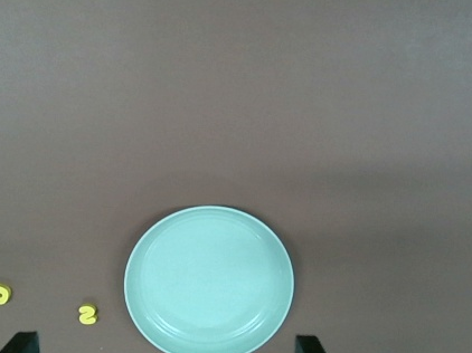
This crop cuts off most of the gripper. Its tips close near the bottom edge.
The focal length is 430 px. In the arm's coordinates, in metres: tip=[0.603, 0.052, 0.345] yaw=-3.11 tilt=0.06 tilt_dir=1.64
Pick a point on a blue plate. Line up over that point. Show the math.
Blue plate: at (210, 274)
Where the gripper would land: (186, 186)
Gap right in the picture ≈ 0.027 m
Gap up in the picture ≈ -0.108 m
Picture right, in the arm's axes = (cos(yaw), sin(yaw)) = (cos(-3.11), sin(-3.11)) = (-1.000, -0.032)
Picture up, in the arm's axes = (-sin(yaw), cos(yaw)) = (0.032, -1.000)
Move = gap right · picture right + gap up · picture up = 0.027 · (-1.000, -0.032) + (-0.108) · (0.032, -1.000) = (-0.030, 0.107) m
Target = tip + move = (0.603, 0.052) + (-0.030, 0.107) = (0.573, 0.159) m
Distance to move = √((-0.030)² + 0.107²) = 0.111 m
Lined up already (within 0.02 m)? 0.111 ≥ 0.02, so no
